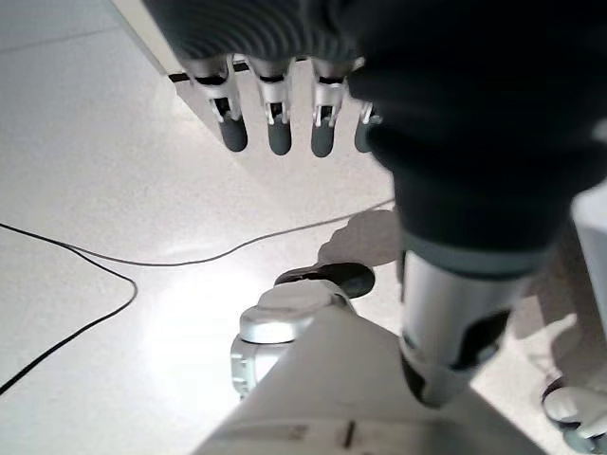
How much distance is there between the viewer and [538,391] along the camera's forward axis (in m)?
0.538

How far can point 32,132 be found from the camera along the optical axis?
0.706 m

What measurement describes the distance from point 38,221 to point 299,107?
64.7cm

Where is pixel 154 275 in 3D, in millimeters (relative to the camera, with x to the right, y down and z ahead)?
(-310, 62, 636)

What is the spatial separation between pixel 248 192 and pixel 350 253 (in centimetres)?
25.7

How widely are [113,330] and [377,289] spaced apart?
0.568 m

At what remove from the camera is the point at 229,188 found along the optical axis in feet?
2.109

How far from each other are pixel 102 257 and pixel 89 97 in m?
0.380

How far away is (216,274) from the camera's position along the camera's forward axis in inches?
24.56

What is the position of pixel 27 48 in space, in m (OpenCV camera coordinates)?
(-0.667, -0.488, 0.733)

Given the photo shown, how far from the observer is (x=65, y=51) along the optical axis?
71.8cm

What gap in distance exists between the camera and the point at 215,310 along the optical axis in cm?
61.4

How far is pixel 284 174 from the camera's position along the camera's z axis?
2.082 feet

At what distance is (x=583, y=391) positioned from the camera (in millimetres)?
512

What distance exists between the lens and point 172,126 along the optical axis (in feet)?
2.182

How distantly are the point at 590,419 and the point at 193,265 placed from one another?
759 mm

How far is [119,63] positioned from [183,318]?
607mm

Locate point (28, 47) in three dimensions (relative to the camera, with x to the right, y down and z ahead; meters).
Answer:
(-0.663, -0.490, 0.733)
